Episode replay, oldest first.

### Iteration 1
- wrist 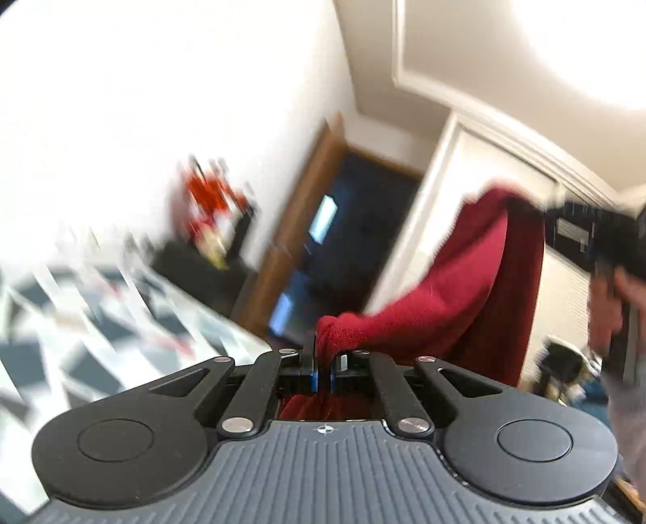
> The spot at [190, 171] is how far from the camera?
Around 3.3ft
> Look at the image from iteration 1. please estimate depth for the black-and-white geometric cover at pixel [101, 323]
Around 1.8ft
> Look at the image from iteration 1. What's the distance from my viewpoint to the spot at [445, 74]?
Around 5.9ft

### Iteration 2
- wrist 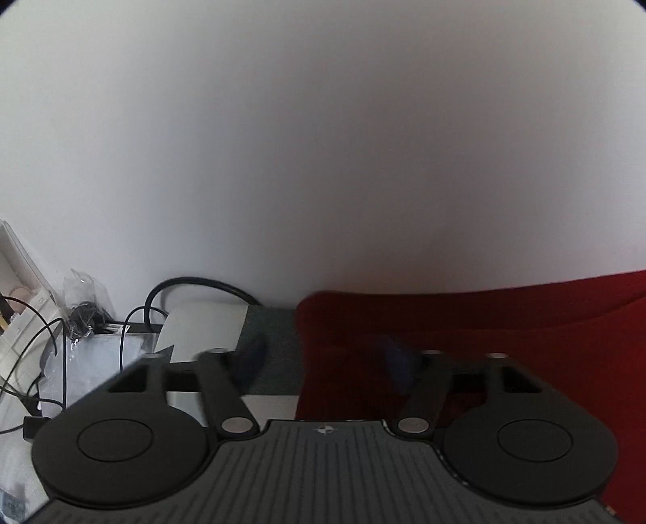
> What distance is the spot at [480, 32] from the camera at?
Around 0.3ft
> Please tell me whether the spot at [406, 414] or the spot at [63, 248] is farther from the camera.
The spot at [63, 248]
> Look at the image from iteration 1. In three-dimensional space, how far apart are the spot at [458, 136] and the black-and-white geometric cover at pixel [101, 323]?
Around 8.4ft
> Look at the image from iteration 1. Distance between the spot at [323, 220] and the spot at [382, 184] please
Around 2.3ft
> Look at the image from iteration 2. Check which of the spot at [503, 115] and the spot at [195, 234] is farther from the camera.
The spot at [195, 234]
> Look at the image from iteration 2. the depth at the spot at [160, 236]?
Around 0.7ft
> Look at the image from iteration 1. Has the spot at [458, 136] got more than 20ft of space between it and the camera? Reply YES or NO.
NO
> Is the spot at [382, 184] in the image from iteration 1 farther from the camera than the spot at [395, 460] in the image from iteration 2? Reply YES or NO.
YES
